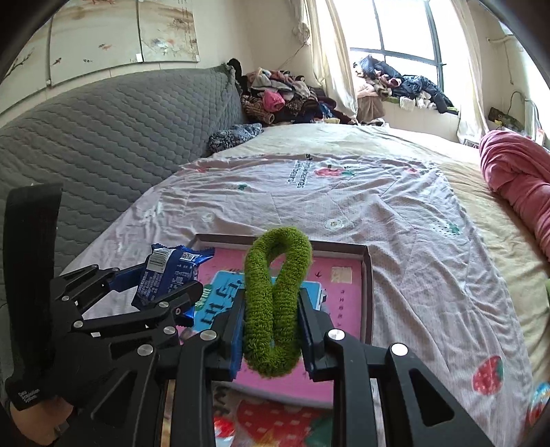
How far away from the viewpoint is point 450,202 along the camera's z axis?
1.242 ft

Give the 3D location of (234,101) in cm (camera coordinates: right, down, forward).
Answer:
(-28.5, -102.6, 129.3)

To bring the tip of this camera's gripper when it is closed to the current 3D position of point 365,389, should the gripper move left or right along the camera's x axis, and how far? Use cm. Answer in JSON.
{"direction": "right", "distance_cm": 2.6}

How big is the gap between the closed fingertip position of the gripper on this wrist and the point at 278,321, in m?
0.032

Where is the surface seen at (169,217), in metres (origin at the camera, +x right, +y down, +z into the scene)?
(-0.271, -0.062, 0.507)

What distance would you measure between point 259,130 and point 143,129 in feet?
2.475

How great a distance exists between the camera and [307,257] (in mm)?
123

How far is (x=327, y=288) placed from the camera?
0.933 feet

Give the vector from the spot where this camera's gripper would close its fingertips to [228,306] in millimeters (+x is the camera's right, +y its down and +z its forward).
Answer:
(-64, 58, 159)

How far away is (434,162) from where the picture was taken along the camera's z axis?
606 mm

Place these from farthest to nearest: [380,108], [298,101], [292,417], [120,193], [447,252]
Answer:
[380,108] > [298,101] > [120,193] > [447,252] > [292,417]

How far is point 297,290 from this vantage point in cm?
11.2

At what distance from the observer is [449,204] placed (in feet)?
1.231

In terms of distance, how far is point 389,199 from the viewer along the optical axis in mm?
414

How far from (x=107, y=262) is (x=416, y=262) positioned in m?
0.648

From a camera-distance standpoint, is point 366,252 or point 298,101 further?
point 298,101

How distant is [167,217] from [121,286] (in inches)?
15.58

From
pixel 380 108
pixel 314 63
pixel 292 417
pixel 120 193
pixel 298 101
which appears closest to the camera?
pixel 292 417

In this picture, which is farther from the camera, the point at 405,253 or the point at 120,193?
the point at 120,193

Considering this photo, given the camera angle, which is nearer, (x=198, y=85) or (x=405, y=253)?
(x=405, y=253)

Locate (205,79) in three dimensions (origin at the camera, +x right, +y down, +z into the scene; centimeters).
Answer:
(-44.0, -104.5, 102.1)

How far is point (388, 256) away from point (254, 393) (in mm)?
271

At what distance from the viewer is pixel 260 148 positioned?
93.5 cm

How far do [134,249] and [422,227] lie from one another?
63.3cm

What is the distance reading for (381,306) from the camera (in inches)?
9.75

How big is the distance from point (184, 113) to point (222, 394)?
117.4cm

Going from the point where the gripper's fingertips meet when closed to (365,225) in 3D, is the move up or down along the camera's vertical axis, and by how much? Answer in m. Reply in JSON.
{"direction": "up", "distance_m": 0.064}
